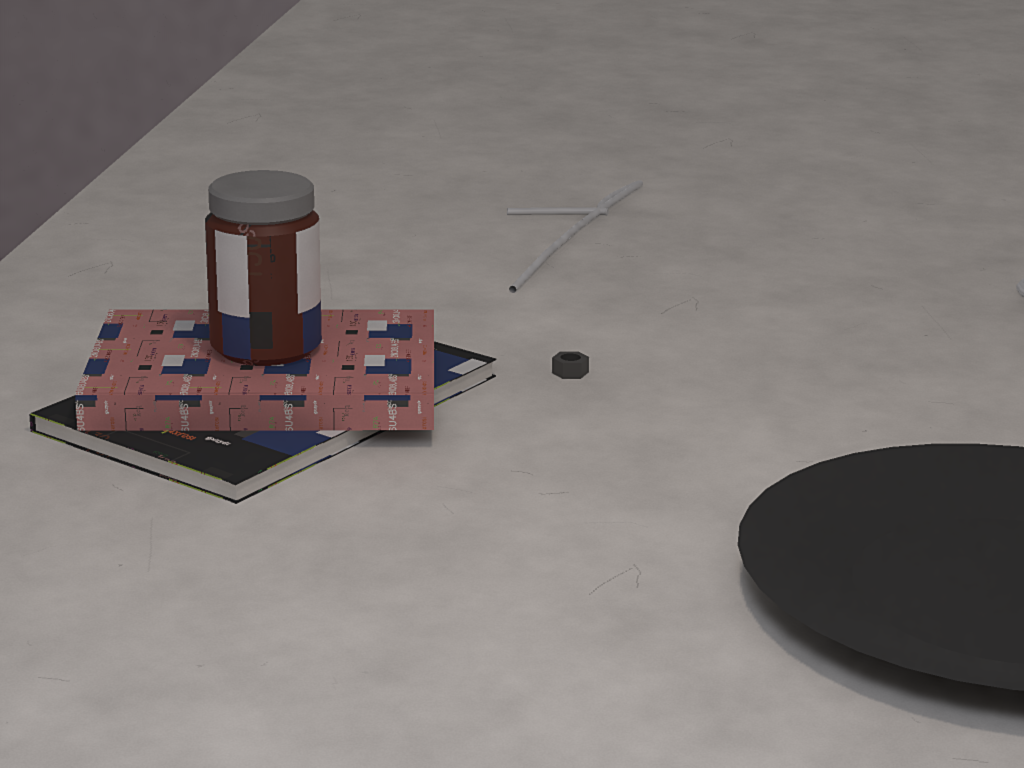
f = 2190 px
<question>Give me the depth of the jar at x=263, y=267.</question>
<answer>approx. 1.19 metres</answer>
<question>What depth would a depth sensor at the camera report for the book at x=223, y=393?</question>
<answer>approx. 1.18 metres</answer>
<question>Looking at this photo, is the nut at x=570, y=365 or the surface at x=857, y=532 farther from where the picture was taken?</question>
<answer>the nut at x=570, y=365</answer>
